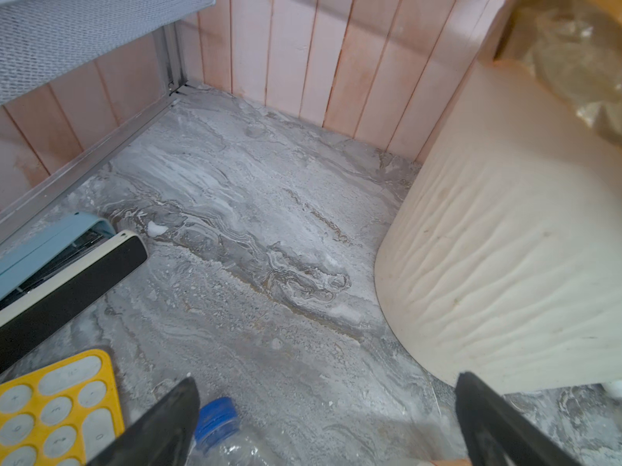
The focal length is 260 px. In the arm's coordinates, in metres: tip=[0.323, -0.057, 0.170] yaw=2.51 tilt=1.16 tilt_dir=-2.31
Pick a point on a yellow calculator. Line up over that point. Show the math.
Yellow calculator: pixel (39, 407)
Spot straight below the gripper: (278, 435)
Offset right in the picture ≈ -0.168 m
Offset up in the picture ≈ 0.012 m
Picture right, in the arm's axes = (cos(yaw), sin(yaw)) = (cos(2.51), sin(2.51)) = (-0.807, 0.590)
Picture up, in the arm's axes = (-sin(yaw), cos(yaw)) = (-0.590, -0.807)
Move = offset right × picture right + offset up × picture up = -0.168 × (-0.807, 0.590) + 0.012 × (-0.590, -0.807) = (0.128, -0.109) m
Goal = tip + move = (0.323, -0.057) + (0.128, -0.109) = (0.451, -0.166) m
Distance to move = √(0.128² + (-0.109)²) = 0.168 m
Lined up already (within 0.02 m)? 0.168 ≥ 0.02, so no
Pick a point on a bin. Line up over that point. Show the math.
Bin: pixel (527, 262)
Spot straight below the gripper: (278, 435)
Offset right in the picture ≈ 0.117 m
Offset up in the picture ≈ 0.063 m
Picture right, in the arm's axes = (cos(yaw), sin(yaw)) = (cos(2.51), sin(2.51)) = (-0.807, 0.590)
Picture up, in the arm's axes = (-sin(yaw), cos(yaw)) = (-0.590, -0.807)
Move = offset right × picture right + offset up × picture up = 0.117 × (-0.807, 0.590) + 0.063 × (-0.590, -0.807) = (-0.132, 0.018) m
Goal = tip + move = (0.323, -0.057) + (-0.132, 0.018) = (0.191, -0.039) m
Distance to move = √((-0.132)² + 0.018²) = 0.133 m
Lined up already (within 0.02 m)? 0.133 ≥ 0.02, so no
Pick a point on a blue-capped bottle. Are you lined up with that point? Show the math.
Blue-capped bottle: pixel (216, 415)
Spot straight below the gripper: (278, 435)
Offset right in the picture ≈ -0.050 m
Offset up in the picture ≈ 0.008 m
Picture right, in the arm's axes = (cos(yaw), sin(yaw)) = (cos(2.51), sin(2.51)) = (-0.807, 0.590)
Picture up, in the arm's axes = (-sin(yaw), cos(yaw)) = (-0.590, -0.807)
Move = offset right × picture right + offset up × picture up = -0.050 × (-0.807, 0.590) + 0.008 × (-0.590, -0.807) = (0.036, -0.036) m
Goal = tip + move = (0.323, -0.057) + (0.036, -0.036) = (0.359, -0.093) m
Distance to move = √(0.036² + (-0.036)²) = 0.051 m
Lined up (within 0.02 m)? 0.051 ≥ 0.02, so no
